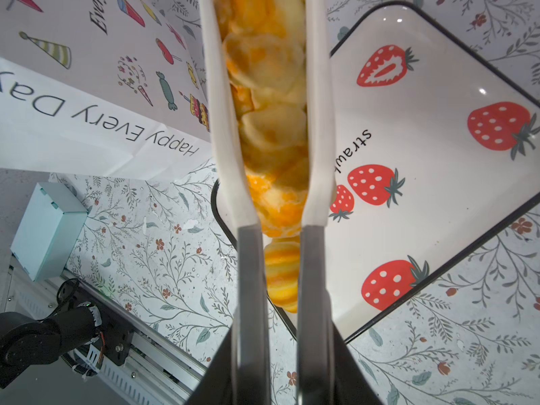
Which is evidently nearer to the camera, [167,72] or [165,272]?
[167,72]

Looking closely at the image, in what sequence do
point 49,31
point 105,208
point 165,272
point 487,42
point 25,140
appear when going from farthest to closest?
point 105,208 > point 165,272 > point 487,42 > point 25,140 > point 49,31

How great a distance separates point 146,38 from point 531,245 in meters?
0.484

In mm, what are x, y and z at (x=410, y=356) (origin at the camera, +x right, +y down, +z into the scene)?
(164, 167, 255)

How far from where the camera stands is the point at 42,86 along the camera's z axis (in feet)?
0.570

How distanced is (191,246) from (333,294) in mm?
231

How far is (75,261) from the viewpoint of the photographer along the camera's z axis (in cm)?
49.2

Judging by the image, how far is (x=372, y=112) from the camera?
27.2 centimetres

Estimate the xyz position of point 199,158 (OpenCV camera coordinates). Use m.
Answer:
(-0.105, -0.063, 0.351)

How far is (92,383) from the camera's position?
0.458 m

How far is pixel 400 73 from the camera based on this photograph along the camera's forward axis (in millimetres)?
260

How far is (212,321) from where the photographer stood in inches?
14.20

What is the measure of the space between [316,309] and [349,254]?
0.237 metres

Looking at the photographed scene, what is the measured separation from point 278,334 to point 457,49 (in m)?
0.388

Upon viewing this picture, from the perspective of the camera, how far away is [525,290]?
0.707 ft

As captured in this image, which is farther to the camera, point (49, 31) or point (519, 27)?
point (519, 27)

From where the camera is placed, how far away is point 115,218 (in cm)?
45.0

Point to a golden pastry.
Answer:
[270,122]
